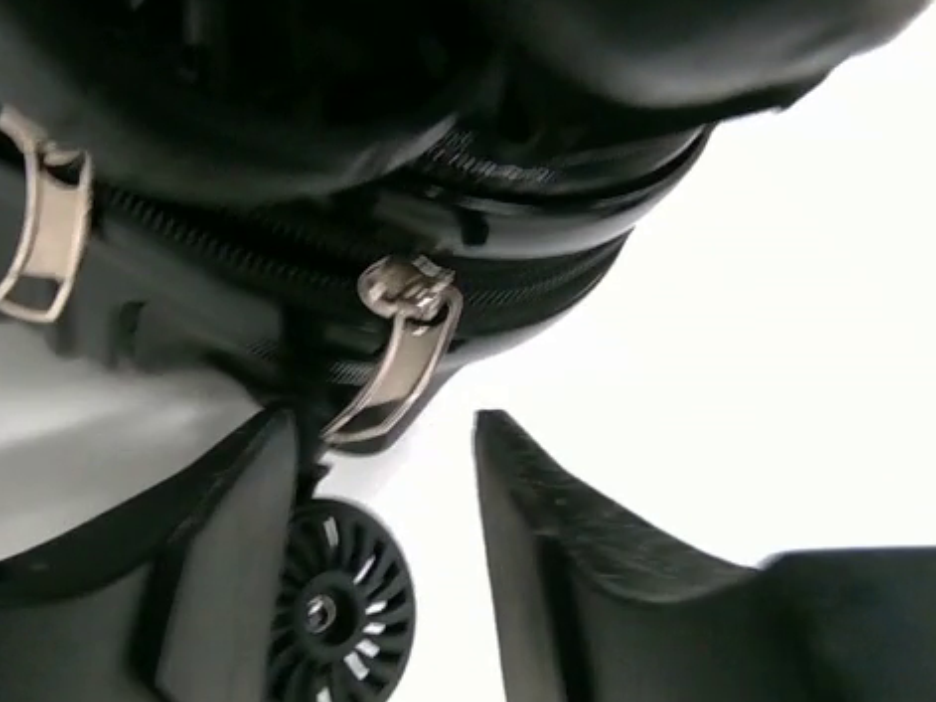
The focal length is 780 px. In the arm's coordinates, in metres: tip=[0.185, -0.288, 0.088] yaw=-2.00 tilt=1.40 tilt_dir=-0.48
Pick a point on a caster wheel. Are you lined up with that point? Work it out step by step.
Caster wheel: at (346, 601)
Going straight down, the gripper lands at: (310, 511)
Gap right in the image: about 0.011 m
Gap up in the image: about -0.021 m
Image right, in the arm's axes = (cos(yaw), sin(yaw)) = (cos(-2.00), sin(-2.00)) = (-0.416, -0.909)
Image up, in the arm's axes = (-sin(yaw), cos(yaw)) = (0.909, -0.416)
Move = gap right * image right + gap up * image up = 0.011 * (-0.416, -0.909) + (-0.021) * (0.909, -0.416) = (-0.024, -0.001) m
Target = tip + move = (0.185, -0.288) + (-0.024, -0.001) = (0.161, -0.289) m
Length of the move = sqrt((-0.024)^2 + (-0.001)^2) = 0.024 m
Lined up (within 0.02 m)? 0.024 >= 0.02, so no
